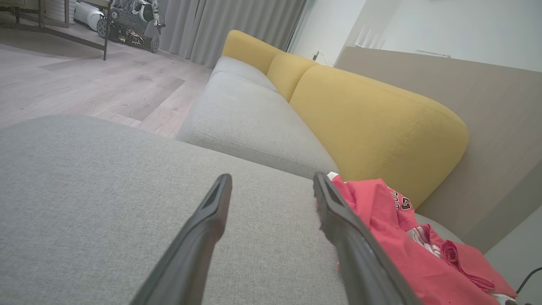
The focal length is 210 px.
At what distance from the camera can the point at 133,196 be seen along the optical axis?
0.816 ft

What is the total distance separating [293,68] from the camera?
1.74 meters

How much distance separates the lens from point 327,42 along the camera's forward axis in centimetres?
201.9

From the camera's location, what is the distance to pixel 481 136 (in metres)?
0.68

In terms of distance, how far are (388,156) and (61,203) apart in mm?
752

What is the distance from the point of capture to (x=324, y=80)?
1201 millimetres

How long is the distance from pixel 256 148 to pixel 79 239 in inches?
18.32

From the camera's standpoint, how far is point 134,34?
2485mm

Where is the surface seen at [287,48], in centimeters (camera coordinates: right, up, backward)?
(27.7, 186.4, -339.1)

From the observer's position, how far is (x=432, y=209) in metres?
0.77

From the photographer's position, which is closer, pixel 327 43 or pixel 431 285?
pixel 431 285

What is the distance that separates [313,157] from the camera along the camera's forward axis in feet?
2.33

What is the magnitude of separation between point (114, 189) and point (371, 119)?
0.77 metres

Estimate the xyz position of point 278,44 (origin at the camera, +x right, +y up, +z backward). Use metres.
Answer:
(0.124, 1.937, -3.394)

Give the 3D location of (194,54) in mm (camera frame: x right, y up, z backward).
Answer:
(-1222, 1713, -3261)

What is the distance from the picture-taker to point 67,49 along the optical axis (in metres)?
1.59

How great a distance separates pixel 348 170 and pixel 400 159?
0.588 feet

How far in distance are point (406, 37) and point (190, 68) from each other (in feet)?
8.03

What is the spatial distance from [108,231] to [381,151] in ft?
2.35

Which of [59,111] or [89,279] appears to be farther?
[59,111]

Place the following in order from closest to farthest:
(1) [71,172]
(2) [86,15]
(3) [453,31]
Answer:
(1) [71,172], (3) [453,31], (2) [86,15]

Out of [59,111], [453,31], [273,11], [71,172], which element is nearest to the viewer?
[71,172]

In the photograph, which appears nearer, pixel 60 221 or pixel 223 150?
pixel 60 221
